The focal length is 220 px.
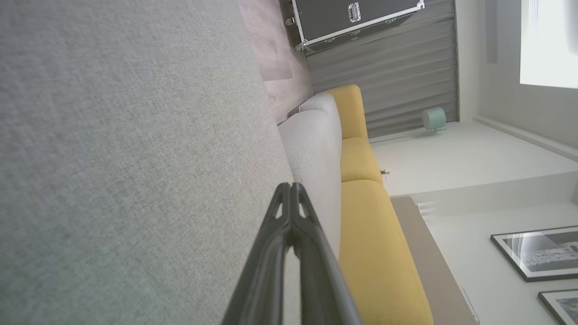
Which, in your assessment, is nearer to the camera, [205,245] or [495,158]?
[205,245]

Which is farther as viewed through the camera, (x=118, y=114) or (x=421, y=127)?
(x=421, y=127)

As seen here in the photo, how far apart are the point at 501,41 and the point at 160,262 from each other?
3797mm

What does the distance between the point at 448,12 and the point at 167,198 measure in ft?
13.090

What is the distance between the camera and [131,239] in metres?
0.113

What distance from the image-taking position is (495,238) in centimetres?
152.1

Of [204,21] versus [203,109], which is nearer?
[203,109]

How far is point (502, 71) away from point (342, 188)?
2676 millimetres

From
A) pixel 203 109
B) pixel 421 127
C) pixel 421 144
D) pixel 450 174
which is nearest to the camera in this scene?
pixel 203 109

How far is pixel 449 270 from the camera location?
116.7 centimetres

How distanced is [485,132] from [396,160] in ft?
4.007

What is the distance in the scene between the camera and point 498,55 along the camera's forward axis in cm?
252.5

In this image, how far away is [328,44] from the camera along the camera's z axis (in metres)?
2.589

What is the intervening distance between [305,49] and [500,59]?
7.710 feet

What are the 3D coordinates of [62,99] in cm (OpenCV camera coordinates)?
(-10.0, -3.3, 9.3)

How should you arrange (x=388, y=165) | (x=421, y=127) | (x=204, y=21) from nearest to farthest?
(x=204, y=21)
(x=388, y=165)
(x=421, y=127)

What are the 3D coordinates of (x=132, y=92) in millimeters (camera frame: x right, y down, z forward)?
(-91, -46, 126)

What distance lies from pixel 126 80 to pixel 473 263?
6.510 feet

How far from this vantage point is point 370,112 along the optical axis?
3.450 meters

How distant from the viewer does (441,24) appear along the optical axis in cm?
281.9

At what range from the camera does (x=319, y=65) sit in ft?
10.841

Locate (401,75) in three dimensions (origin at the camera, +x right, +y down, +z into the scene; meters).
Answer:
(1.642, -1.403, 3.158)

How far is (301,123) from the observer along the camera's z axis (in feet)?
3.667
